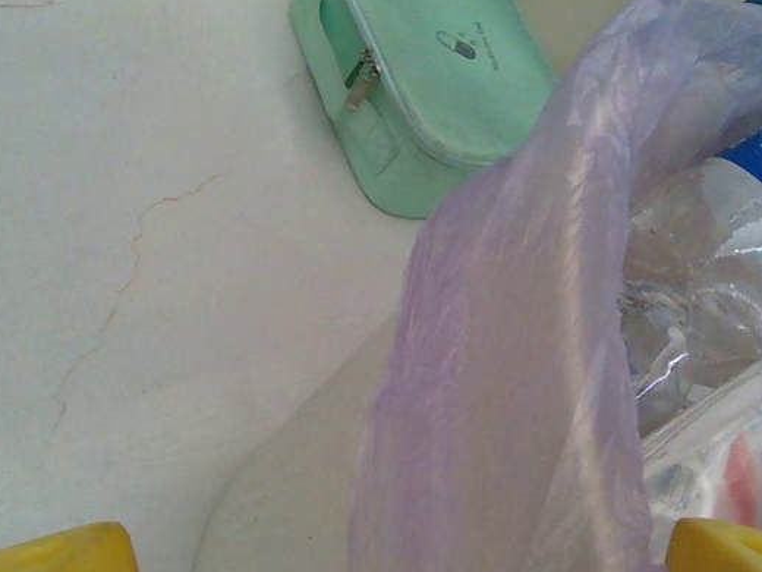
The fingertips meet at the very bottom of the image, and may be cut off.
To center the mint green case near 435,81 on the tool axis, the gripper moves 0.033 m to the right and 0.057 m up.
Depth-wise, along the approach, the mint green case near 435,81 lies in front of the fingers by 0.434 m.
